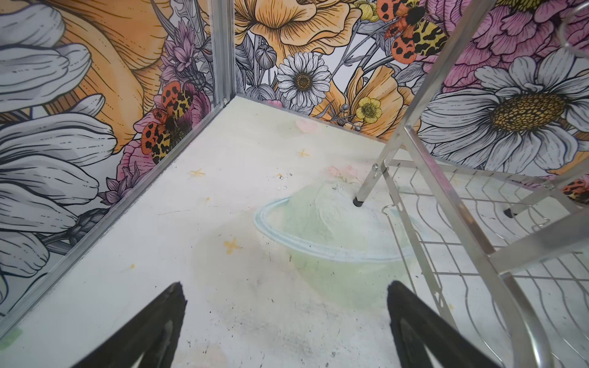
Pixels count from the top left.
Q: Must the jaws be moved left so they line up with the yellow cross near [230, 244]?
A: yes
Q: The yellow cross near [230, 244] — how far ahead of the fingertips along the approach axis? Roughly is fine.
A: approx. 0.15 m
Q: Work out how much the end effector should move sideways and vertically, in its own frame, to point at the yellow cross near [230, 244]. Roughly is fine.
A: 0.07 m to the left, 0.11 m down
